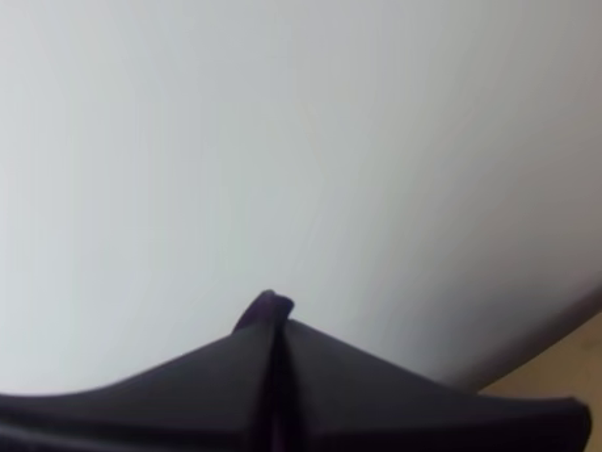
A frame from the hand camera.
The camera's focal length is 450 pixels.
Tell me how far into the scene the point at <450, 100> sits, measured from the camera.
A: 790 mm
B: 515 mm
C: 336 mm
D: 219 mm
B
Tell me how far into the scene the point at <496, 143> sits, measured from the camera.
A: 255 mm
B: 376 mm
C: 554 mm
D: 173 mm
C
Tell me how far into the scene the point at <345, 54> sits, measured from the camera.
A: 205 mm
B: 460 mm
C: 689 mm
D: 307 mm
B
